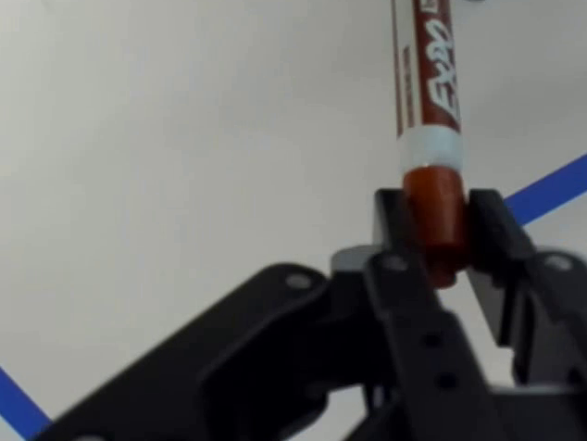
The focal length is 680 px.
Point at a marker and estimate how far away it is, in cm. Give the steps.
Location: (429, 140)
Edge pixels: (396, 103), (457, 98)
Apparent size = √((457 − 396)² + (103 − 98)²) = 61 px
Physical size ≈ 1.6 cm
Distance from the camera = focal length × physical size / apparent size = 680 × 1.6 / 61 = 17.8 cm
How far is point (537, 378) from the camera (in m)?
0.117
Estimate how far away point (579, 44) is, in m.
0.383
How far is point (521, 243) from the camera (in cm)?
13.6
